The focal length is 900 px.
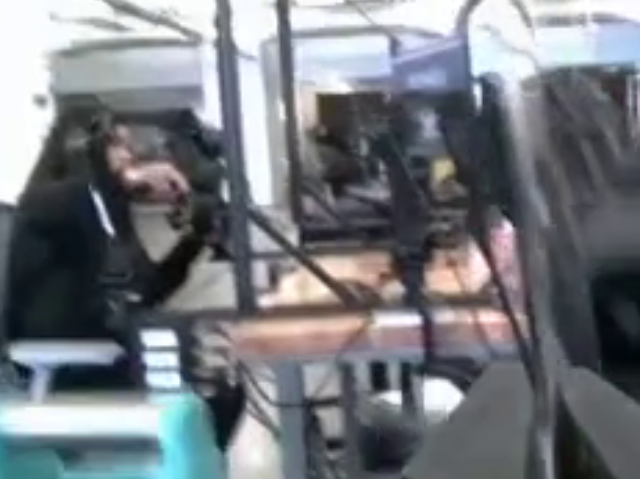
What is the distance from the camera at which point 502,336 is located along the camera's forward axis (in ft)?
5.84

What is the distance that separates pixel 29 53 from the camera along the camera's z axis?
176.35 inches

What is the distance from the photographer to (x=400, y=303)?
1960 mm

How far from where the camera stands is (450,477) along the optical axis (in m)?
0.07

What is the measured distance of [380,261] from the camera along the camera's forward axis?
2384mm

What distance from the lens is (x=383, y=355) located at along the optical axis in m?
1.83

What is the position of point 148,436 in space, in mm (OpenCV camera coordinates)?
(-80, 95, 449)

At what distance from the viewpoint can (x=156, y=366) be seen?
200.1cm

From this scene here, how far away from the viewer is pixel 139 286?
231.5 centimetres

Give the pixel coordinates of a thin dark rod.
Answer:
[511,178]
